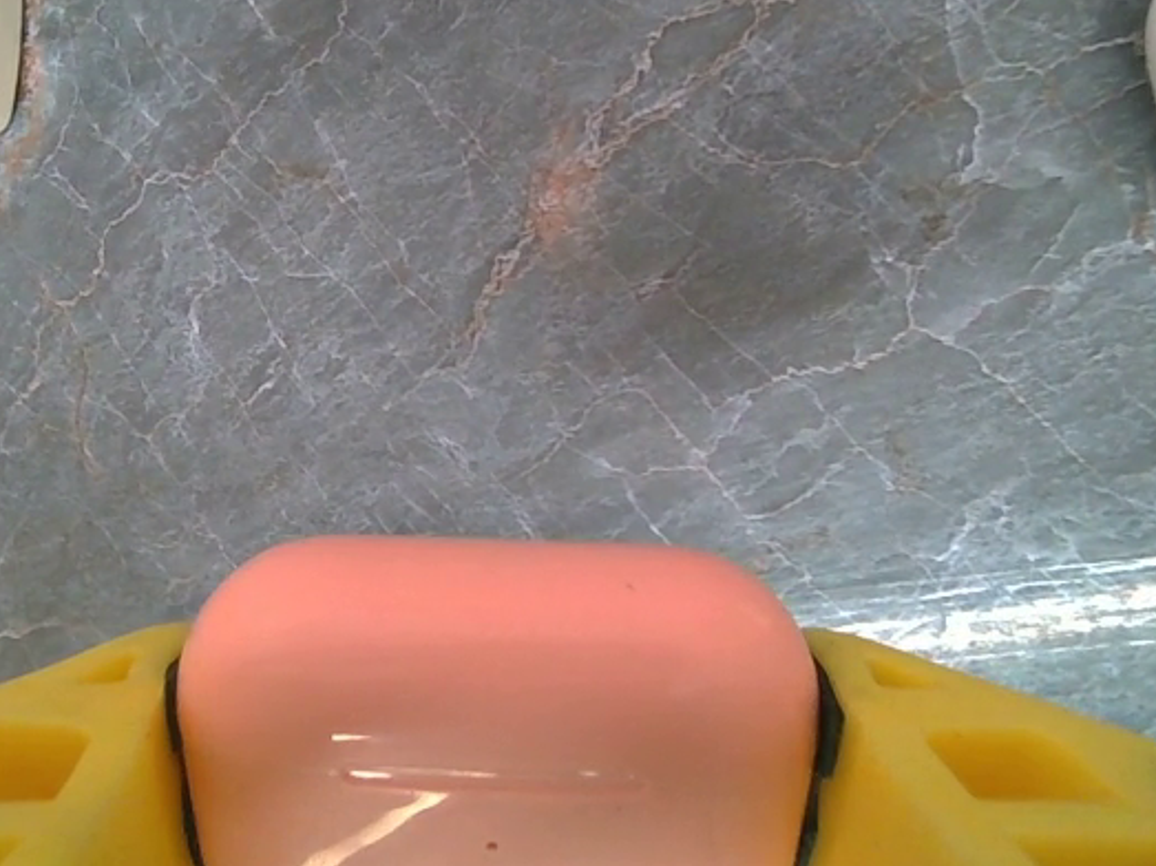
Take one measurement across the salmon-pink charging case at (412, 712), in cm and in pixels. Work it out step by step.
Real size ≈ 5.3 cm
Edge pixels: (177, 712), (816, 712)
Size in the image = 816 − 177 = 639 px
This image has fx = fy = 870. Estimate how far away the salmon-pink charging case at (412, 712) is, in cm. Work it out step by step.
Distance from the camera = focal length × real size ÷ size in the image = 870 × 5.3 ÷ 639 = 7.2 cm
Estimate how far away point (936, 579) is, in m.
0.14
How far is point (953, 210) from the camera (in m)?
0.13
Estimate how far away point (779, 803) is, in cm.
7.1
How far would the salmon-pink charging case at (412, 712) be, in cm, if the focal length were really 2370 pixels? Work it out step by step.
Distance from the camera = focal length × real size ÷ size in the image = 2370 × 5.3 ÷ 639 = 19.7 cm
